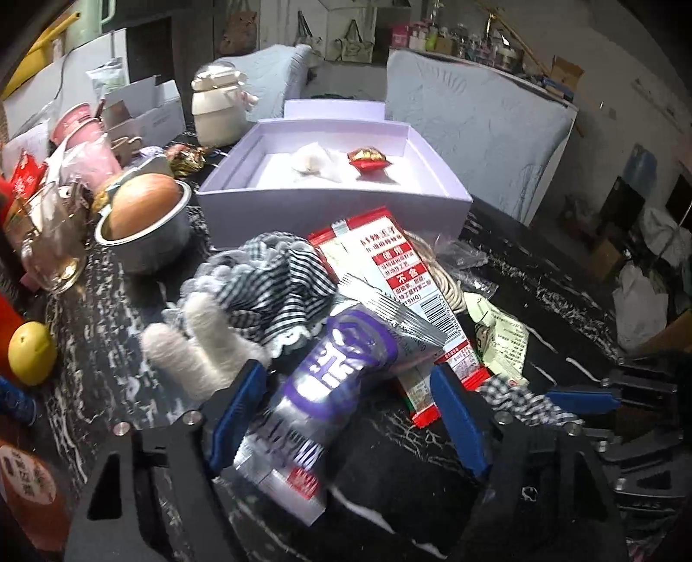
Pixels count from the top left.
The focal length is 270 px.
### Determine whether point (530, 381) or the crinkly silver packet at (333, 381) is closer to the camera. Answer in a sentence.
Between point (530, 381) and the crinkly silver packet at (333, 381), the one closer to the camera is the crinkly silver packet at (333, 381).

### In this picture, how far from the camera is point (450, 144), in centimeters? No need to be exact. Answer in a sentence.
From the lens, point (450, 144) is about 49 cm away.

### Length of the straight line joining the crinkly silver packet at (333, 381) and point (319, 284), in centimeters? No need to be exact. Answer in a sentence.
The actual distance between the crinkly silver packet at (333, 381) and point (319, 284) is close to 8 cm.

